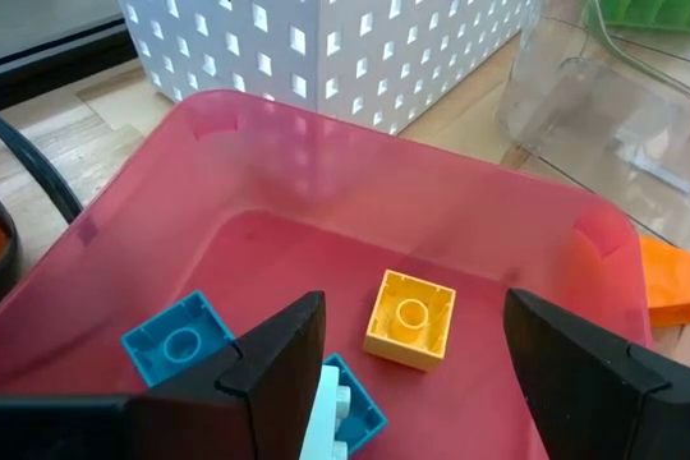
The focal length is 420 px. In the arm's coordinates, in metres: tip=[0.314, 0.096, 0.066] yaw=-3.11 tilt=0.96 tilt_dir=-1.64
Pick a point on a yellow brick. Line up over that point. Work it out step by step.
Yellow brick: pixel (412, 317)
Going straight down, the gripper lands at: (378, 387)
Gap right in the image ≈ 0.011 m
Gap up in the image ≈ 0.024 m
Image right, in the arm's axes = (cos(yaw), sin(yaw)) = (cos(-3.11), sin(-3.11)) = (-1.000, -0.032)
Image up, in the arm's axes = (-sin(yaw), cos(yaw)) = (0.032, -1.000)
Move = gap right × image right + gap up × image up = 0.011 × (-1.000, -0.032) + 0.024 × (0.032, -1.000) = (-0.010, -0.024) m
New position = tip + move = (0.314, 0.096) + (-0.010, -0.024) = (0.304, 0.072) m
Length of the move = √((-0.010)² + (-0.024)²) = 0.026 m
Lined up to begin with (within 0.02 m)? 0.026 ≥ 0.02, so no
